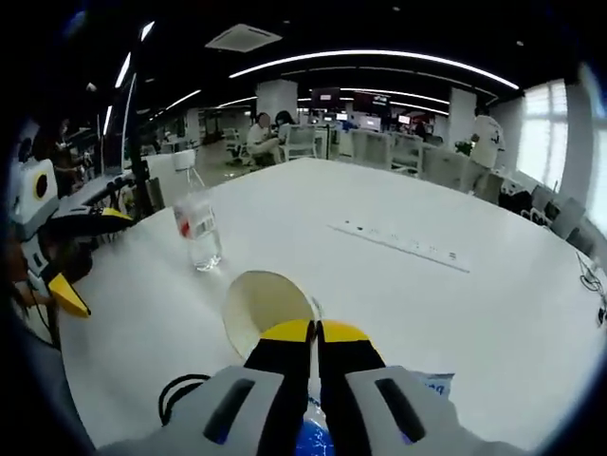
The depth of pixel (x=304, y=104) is 5054 millimeters.
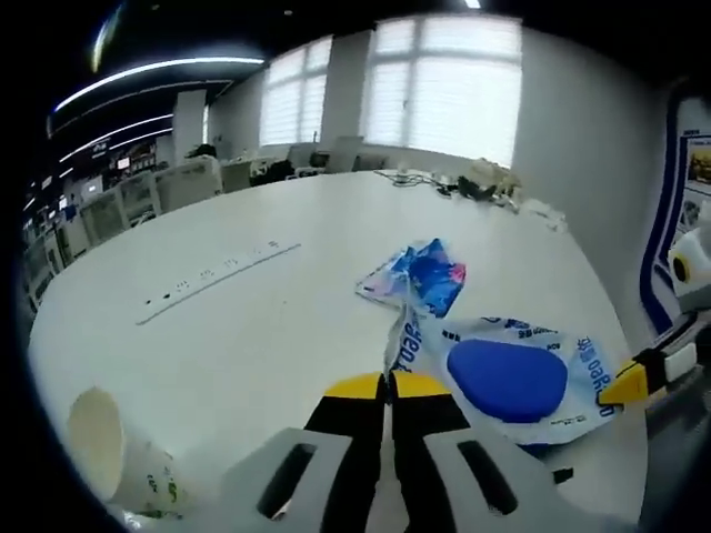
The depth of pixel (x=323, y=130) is 2683 millimeters.
